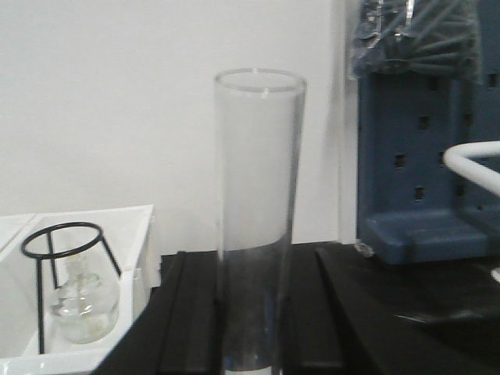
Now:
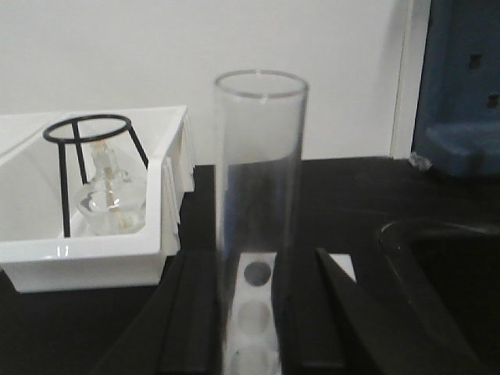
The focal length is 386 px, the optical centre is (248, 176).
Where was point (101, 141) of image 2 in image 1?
[76, 254]
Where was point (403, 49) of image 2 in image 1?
[341, 151]
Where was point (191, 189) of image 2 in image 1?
[158, 284]
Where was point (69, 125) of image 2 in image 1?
[44, 235]
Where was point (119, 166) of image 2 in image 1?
[89, 270]
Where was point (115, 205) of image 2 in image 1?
[87, 310]
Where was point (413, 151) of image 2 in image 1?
[358, 238]
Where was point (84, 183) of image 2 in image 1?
[56, 288]
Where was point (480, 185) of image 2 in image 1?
[414, 269]
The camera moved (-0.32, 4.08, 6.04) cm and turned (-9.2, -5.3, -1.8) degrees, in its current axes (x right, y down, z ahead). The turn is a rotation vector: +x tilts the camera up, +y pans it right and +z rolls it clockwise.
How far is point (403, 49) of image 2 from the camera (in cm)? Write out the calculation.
Match in image 1: (341, 151)
Lens distortion: small
With the camera's turn undone = (341, 151) rotated by (9.2, 5.3, 1.8) degrees = (384, 90)
Shift in y = 90 − 49 = 41 px
Pixels from centre = 90 − 176 = -86 px
Depth = (focal length × move down − pixels from centre × move ahead) ÷ shift = (386 × 4.08 − (-86) × 6.04) ÷ 41 = (1574.88 − (-519.44)) ÷ 41 = 2094.32 ÷ 41 = 51.1 cm
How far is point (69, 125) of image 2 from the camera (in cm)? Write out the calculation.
Match in image 1: (44, 235)
Lens distortion: small
With the camera's turn undone = (44, 235) rotated by (9.2, 5.3, 1.8) degrees = (89, 166)
Shift in y = 166 − 125 = 41 px
Pixels from centre = 166 − 176 = -10 px
Depth = (focal length × move down − pixels from centre × move ahead) ÷ shift = (386 × 4.08 − (-10) × 6.04) ÷ 41 = (1574.88 − (-60.4)) ÷ 41 = 1635.28 ÷ 41 = 39.9 cm
